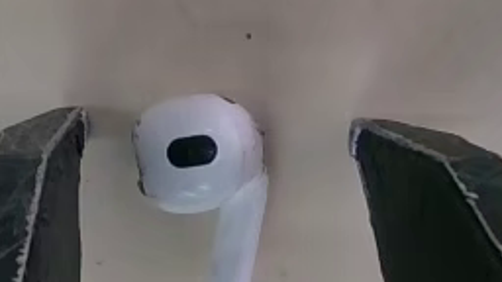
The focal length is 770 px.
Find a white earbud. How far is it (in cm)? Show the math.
Pixel: (197, 143)
Edges: (160, 209), (265, 194)
Size in pixels = √((265 − 160)² + (209 − 194)²) = 106 px
Actual size ≈ 1.4 cm
Distance = focal length × actual size / size in pixels = 770 × 1.4 / 106 = 10.2 cm
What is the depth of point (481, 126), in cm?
10.1
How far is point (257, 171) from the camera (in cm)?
10.1
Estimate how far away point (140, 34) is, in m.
0.098
